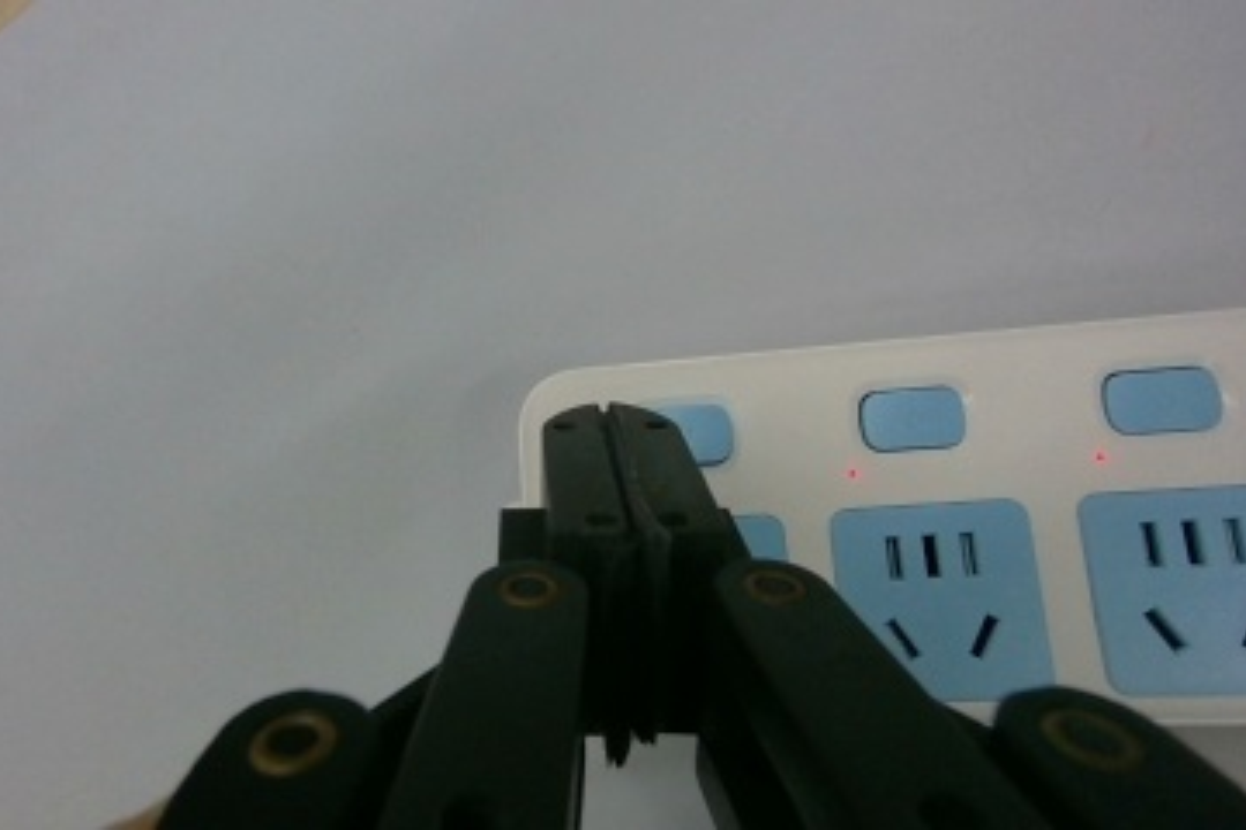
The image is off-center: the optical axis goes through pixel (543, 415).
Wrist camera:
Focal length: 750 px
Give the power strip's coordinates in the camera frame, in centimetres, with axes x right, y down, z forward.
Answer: [8.5, 1.1, 13.5]
